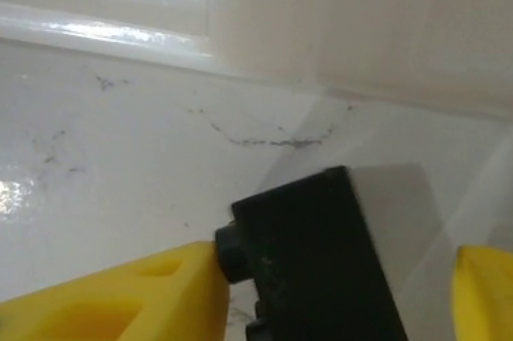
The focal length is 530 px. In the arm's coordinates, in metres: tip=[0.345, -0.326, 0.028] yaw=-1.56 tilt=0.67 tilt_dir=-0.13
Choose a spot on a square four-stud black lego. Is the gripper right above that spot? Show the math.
Square four-stud black lego: at (326, 332)
Going straight down, the gripper lands at: (340, 270)
Gap right in the picture ≈ -0.003 m
Gap up in the picture ≈ -0.007 m
Picture right, in the arm's axes = (cos(yaw), sin(yaw)) = (cos(-1.56), sin(-1.56)) = (0.011, -1.000)
Picture up, in the arm's axes = (-sin(yaw), cos(yaw)) = (1.000, 0.011)
Move = gap right × picture right + gap up × picture up = -0.003 × (0.011, -1.000) + (-0.007) × (1.000, 0.011) = (-0.007, 0.003) m
Goal = tip + move = (0.345, -0.326) + (-0.007, 0.003) = (0.338, -0.323) m
Length of the move = √((-0.007)² + 0.003²) = 0.008 m
Lined up (within 0.02 m)? 0.008 < 0.02, so yes
